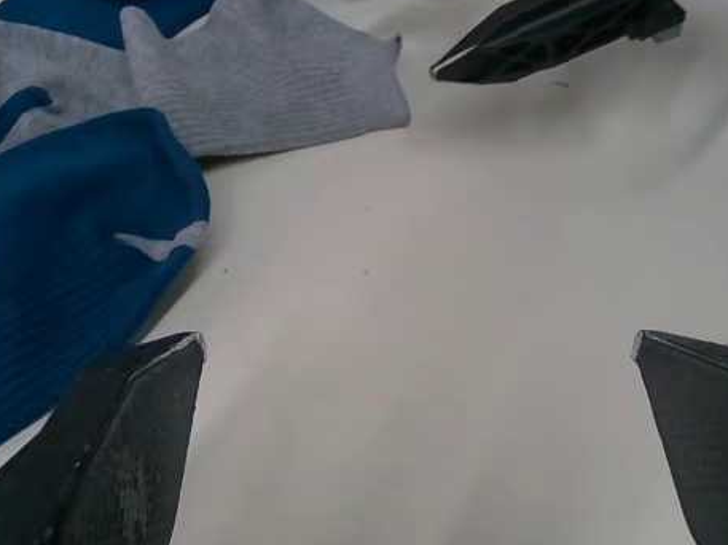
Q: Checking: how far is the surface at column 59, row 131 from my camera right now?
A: 20.3 cm
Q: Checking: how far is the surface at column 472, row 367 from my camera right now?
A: 17.8 cm
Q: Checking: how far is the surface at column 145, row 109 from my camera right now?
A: 20.0 cm
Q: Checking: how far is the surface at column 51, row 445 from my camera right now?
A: 6.5 cm
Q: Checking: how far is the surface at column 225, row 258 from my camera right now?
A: 20.1 cm
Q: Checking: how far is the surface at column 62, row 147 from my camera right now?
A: 19.9 cm
